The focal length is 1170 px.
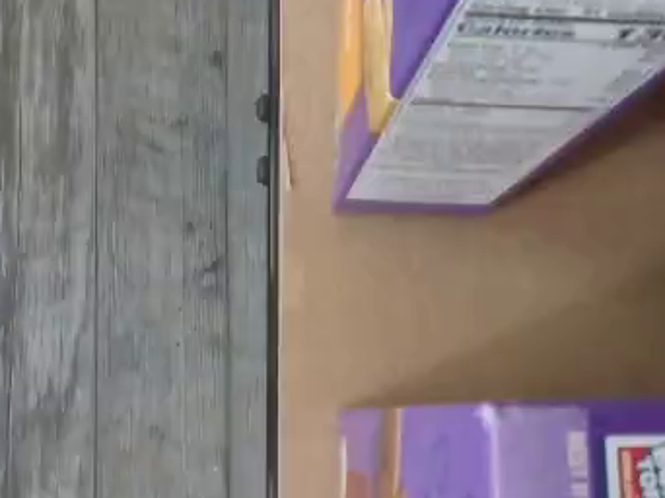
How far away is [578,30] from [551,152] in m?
0.086

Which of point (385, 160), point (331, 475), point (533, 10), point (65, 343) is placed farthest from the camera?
point (65, 343)

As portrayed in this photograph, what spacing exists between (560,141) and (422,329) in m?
0.107

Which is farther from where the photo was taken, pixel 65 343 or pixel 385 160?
pixel 65 343

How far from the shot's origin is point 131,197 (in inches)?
16.60

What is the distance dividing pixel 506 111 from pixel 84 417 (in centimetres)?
22.9

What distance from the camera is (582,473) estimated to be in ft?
0.493

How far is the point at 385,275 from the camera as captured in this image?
0.356 metres

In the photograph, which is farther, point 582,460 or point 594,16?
point 594,16

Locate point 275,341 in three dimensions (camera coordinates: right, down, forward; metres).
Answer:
(-0.018, 0.028, 0.359)

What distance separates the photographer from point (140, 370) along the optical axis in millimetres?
414

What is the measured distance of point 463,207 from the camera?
344 millimetres

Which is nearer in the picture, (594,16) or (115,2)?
(594,16)

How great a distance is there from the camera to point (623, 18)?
0.183 meters

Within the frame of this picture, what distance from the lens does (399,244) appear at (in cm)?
35.7

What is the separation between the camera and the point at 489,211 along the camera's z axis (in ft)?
1.156

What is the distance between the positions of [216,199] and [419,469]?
237mm

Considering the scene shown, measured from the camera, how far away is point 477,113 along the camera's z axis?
9.40 inches

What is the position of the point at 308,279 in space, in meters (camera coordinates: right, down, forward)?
(-0.007, 0.009, 0.354)

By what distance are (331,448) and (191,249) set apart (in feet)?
0.351

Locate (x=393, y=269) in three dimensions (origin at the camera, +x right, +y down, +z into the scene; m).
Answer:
(0.019, 0.006, 0.356)

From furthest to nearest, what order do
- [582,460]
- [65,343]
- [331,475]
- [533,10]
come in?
[65,343] > [331,475] > [533,10] > [582,460]

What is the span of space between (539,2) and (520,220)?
187 mm
